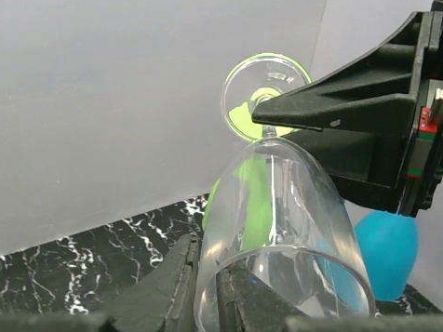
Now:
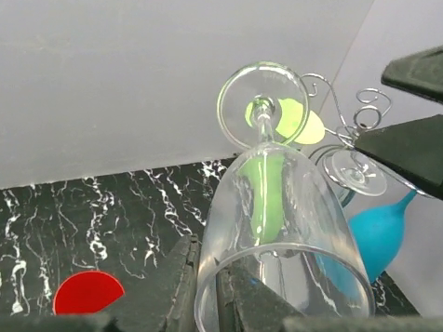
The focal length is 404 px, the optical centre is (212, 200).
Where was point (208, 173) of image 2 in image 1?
[192, 211]
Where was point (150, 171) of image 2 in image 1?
[129, 220]
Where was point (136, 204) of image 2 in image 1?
[117, 256]
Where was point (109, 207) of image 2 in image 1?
[88, 266]
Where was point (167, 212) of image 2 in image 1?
[152, 259]
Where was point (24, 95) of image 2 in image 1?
out of view
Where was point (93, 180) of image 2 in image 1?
[68, 240]
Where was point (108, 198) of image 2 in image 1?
[86, 256]
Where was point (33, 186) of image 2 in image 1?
[3, 257]
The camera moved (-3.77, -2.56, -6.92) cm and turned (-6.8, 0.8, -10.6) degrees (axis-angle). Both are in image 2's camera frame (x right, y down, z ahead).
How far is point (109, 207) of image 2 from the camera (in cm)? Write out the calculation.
In image 1: (88, 266)
Lens distortion: small
Corrected for the turn = (88, 266) rotated by (6.8, -0.8, 10.6) degrees = (77, 194)
Parallax in x = 77 - 109 = -32 px
Pixels from centre = 77 - 212 = -135 px
Depth = (focal length * move right - pixels from centre * move ahead) / parallax = (404 * (-3.77) - (-135) * (-6.92)) / (-32) = (-1523.08 - 934.2) / (-32) = -2457.28 / (-32) = 76.8 cm
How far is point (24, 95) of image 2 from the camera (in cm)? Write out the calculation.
In image 1: out of view, so can't triangulate
Estimated depth ~ 64.5 cm
